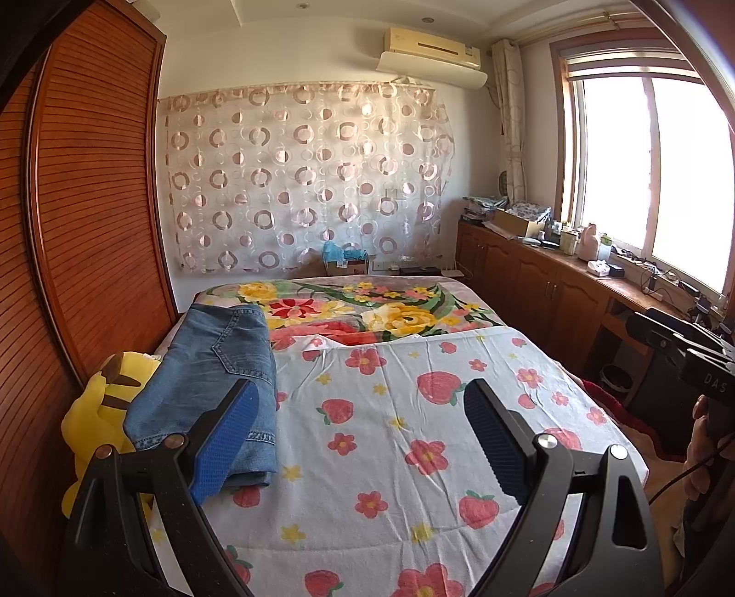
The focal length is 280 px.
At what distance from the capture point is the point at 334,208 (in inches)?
76.06

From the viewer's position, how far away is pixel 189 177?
5.159 ft

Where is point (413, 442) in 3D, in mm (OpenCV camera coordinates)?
(63, 163, 312)

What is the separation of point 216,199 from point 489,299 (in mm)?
2052

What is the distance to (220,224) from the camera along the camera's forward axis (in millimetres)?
1780

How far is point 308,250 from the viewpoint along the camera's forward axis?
201.7 centimetres

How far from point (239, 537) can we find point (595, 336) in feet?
4.86

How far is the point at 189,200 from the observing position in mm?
1646

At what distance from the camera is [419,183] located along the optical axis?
1.93 m

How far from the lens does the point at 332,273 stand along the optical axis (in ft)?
6.27

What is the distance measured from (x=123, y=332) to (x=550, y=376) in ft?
3.83

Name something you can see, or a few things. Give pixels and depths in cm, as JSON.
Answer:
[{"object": "bed", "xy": [413, 459], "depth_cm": 29.1}]

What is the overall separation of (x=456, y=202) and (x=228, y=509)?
2.31 metres

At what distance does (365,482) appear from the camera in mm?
266

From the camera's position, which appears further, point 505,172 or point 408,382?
point 505,172

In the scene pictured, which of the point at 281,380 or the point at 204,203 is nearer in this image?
the point at 281,380

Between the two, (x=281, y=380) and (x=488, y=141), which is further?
(x=488, y=141)

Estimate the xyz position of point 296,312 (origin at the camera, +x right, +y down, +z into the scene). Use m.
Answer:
(-0.264, 0.020, 1.151)
